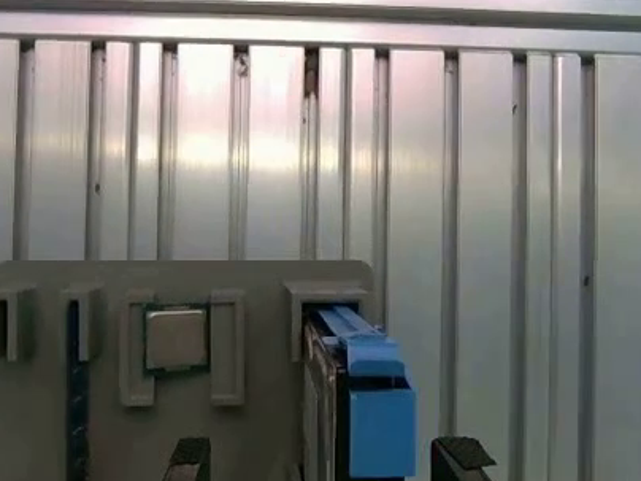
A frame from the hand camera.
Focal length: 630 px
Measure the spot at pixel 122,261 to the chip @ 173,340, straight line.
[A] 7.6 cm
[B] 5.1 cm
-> [B]
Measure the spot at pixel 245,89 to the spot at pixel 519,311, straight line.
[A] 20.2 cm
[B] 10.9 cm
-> [A]
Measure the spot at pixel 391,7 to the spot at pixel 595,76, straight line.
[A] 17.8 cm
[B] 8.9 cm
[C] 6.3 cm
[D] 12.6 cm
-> [D]
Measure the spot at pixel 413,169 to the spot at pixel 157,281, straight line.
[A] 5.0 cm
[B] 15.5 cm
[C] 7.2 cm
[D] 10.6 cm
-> [B]
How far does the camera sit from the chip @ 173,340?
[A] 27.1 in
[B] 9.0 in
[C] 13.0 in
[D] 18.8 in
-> [C]
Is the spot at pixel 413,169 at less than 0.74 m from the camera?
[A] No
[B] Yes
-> [B]
